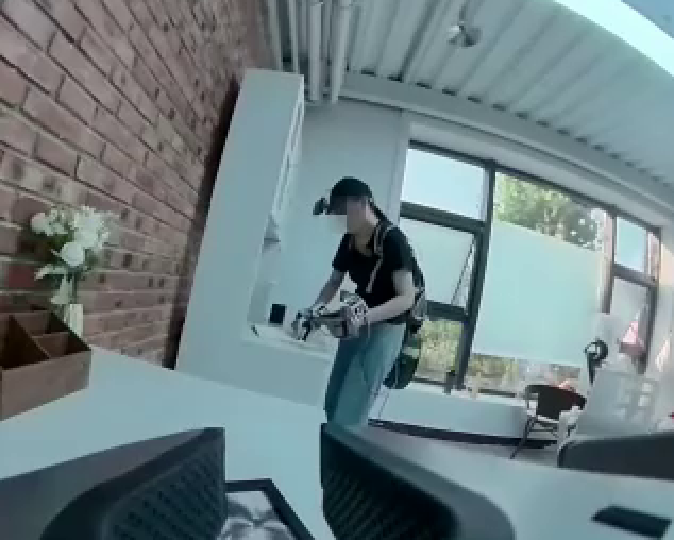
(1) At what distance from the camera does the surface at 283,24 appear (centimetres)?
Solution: About 170.7 cm
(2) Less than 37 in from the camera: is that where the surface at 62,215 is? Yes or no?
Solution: Yes
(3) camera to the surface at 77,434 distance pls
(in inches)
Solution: About 11.7 in
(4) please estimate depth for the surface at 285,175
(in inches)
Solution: About 54.6 in
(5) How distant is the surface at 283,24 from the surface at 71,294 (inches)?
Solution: About 79.4 in
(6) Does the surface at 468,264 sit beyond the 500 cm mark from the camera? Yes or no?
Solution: No
